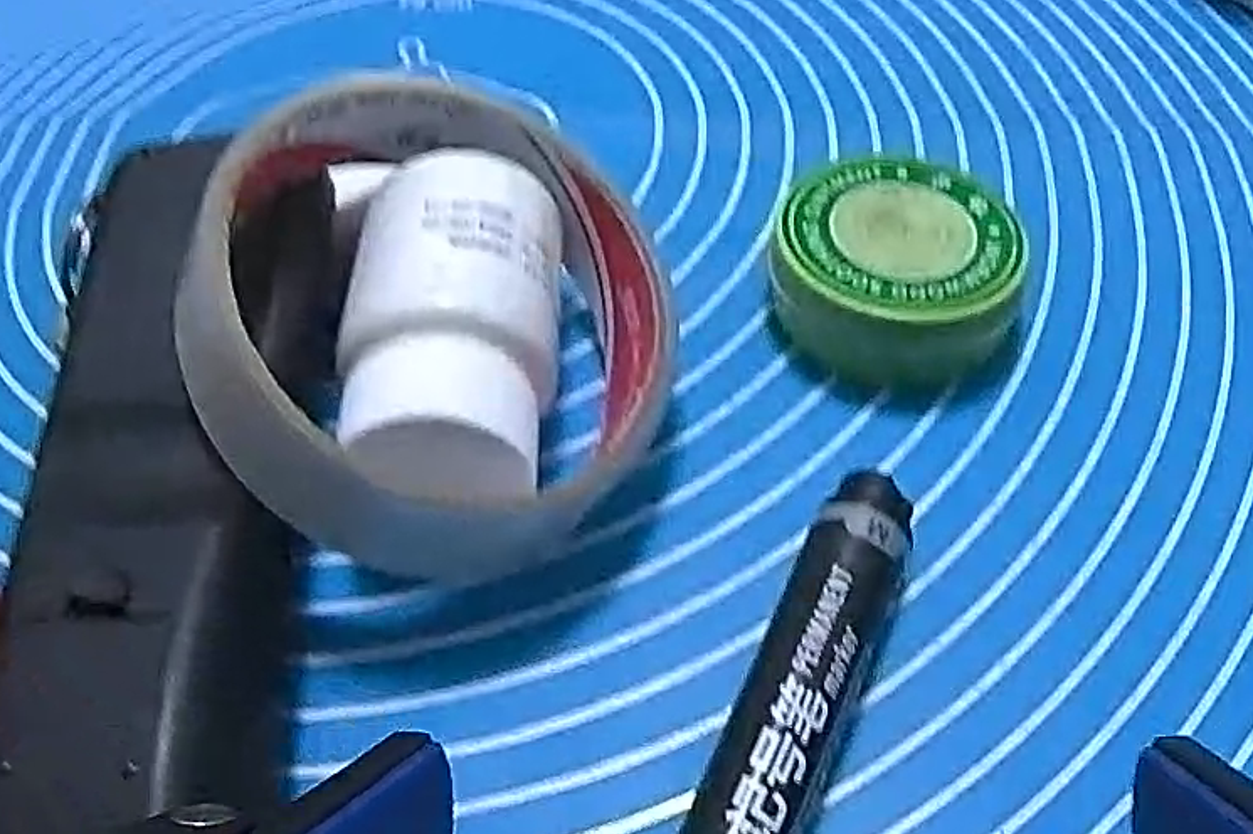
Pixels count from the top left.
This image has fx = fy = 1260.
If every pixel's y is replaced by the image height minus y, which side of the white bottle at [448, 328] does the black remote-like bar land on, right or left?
left
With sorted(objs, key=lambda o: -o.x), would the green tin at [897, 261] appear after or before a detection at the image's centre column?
before
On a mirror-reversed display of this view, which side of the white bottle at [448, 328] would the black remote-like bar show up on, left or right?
right
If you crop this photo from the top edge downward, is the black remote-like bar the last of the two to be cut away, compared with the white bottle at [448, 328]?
yes
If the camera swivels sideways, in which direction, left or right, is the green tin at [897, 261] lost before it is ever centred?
left
